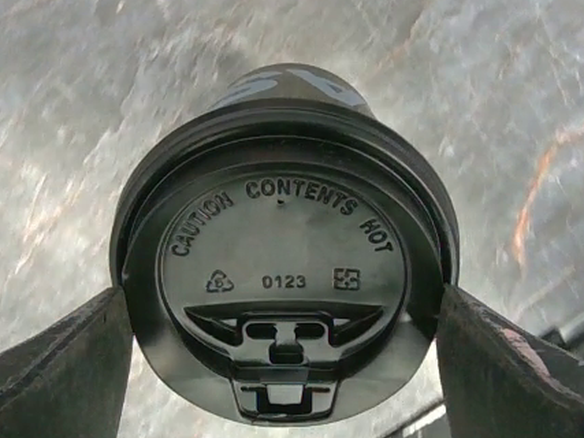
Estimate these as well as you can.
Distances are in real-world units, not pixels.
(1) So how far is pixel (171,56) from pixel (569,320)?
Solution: approx. 30 cm
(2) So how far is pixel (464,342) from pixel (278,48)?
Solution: approx. 22 cm
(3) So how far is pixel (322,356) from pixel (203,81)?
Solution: approx. 19 cm
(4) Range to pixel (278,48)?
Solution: approx. 30 cm
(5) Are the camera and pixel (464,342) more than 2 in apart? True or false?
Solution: true
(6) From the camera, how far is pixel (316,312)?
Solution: approx. 14 cm
